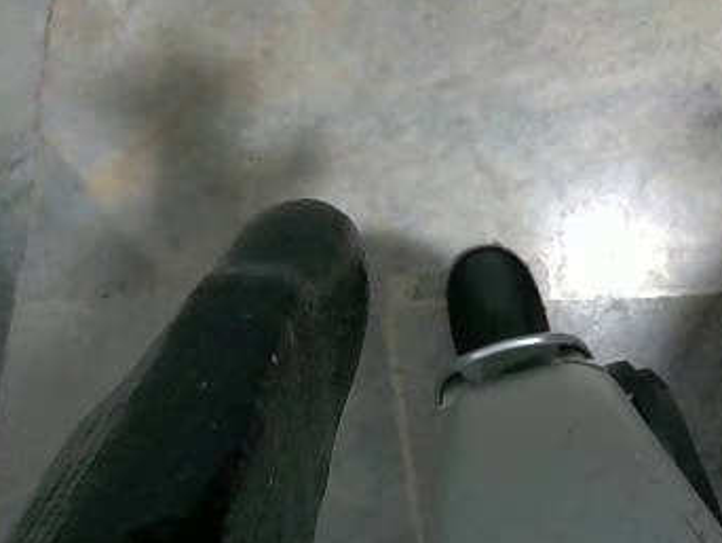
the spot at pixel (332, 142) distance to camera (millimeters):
652
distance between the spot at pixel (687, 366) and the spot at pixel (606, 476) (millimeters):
493
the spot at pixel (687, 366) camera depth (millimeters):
632
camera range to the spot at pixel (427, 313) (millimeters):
652
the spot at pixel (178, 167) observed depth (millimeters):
667
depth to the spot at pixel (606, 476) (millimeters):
180
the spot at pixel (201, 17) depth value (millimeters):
658
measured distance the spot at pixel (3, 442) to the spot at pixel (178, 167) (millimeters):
235
